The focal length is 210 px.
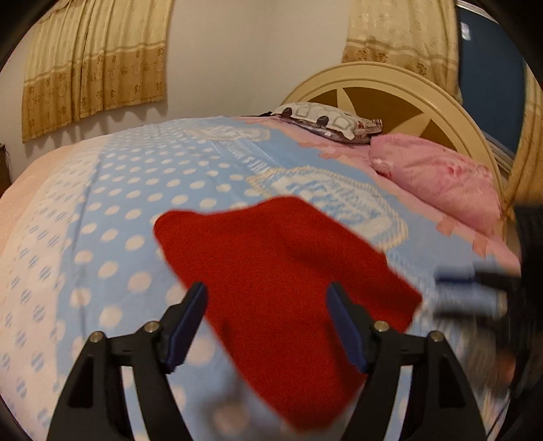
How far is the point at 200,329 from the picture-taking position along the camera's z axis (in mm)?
181

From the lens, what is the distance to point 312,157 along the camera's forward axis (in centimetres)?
62.9

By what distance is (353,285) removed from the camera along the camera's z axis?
7.16 inches

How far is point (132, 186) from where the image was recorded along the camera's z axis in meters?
0.38

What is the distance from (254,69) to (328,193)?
2013 millimetres

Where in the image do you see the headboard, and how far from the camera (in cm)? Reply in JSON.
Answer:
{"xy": [390, 88], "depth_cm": 79.2}

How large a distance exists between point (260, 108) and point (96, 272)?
83.93 inches

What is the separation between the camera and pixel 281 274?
0.20 m

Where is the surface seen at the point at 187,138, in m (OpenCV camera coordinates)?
(-0.285, -0.342, 0.670)

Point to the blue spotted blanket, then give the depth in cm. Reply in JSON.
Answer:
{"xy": [135, 210], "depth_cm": 31.6}

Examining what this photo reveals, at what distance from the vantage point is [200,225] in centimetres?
24.8

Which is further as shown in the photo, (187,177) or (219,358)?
(187,177)

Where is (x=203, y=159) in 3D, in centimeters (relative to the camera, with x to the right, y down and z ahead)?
(-16.4, -18.9, 51.0)

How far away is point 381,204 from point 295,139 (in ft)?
1.59

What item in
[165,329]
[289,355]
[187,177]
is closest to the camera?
[165,329]

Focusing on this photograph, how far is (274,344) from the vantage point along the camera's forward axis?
13.9 cm

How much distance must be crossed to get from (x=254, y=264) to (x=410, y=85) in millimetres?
1205

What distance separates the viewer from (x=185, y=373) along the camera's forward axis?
0.14m

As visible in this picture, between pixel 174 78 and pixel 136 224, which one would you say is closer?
pixel 136 224
